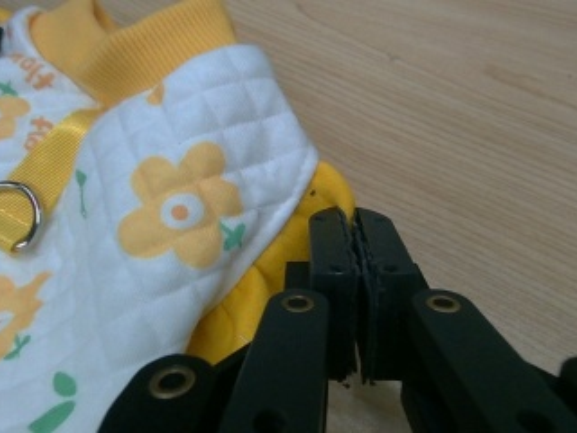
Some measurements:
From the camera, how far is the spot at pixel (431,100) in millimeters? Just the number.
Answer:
143
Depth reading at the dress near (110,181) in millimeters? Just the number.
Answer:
107
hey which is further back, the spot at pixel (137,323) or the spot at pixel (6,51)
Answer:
spot at pixel (6,51)
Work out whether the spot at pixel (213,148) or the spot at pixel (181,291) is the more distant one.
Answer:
spot at pixel (213,148)
